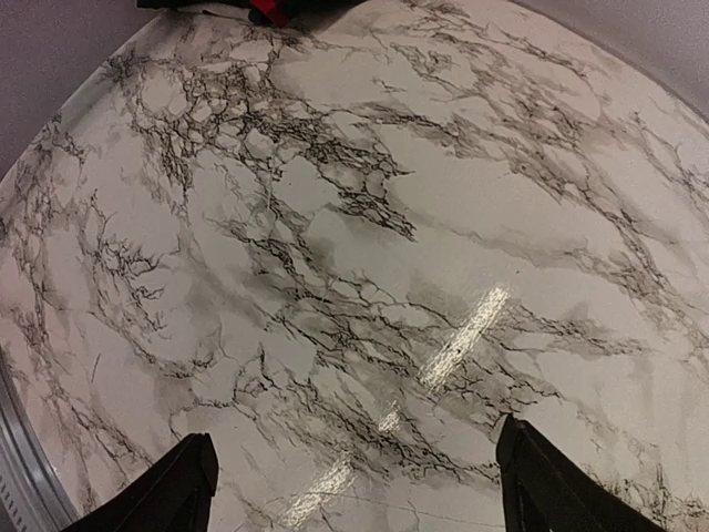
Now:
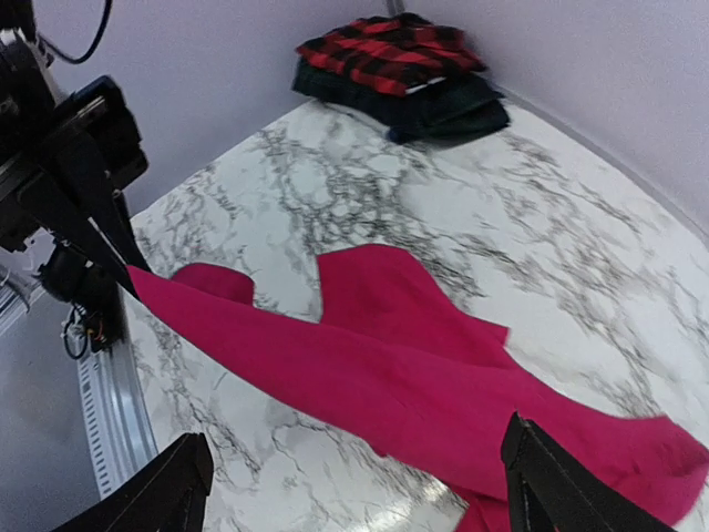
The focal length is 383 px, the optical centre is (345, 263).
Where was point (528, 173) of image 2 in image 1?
[434, 26]
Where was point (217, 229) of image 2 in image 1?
[67, 182]
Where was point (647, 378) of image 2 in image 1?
[644, 245]
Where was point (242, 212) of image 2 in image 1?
[91, 152]
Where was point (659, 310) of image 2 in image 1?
[636, 162]
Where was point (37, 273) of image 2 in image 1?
out of view
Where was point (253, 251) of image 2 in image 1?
[106, 193]
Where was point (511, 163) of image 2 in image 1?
[409, 19]
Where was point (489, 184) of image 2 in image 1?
[386, 44]
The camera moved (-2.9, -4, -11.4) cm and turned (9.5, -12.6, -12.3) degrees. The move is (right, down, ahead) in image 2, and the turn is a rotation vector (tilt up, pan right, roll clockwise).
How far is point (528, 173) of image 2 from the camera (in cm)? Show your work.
Same point in image 1: (434, 26)
Lens distortion: too large to triangulate
Depth ≈ 46.1 cm
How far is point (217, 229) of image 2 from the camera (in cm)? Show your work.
Same point in image 1: (67, 182)
Lens distortion: too large to triangulate
Depth ≈ 56.6 cm
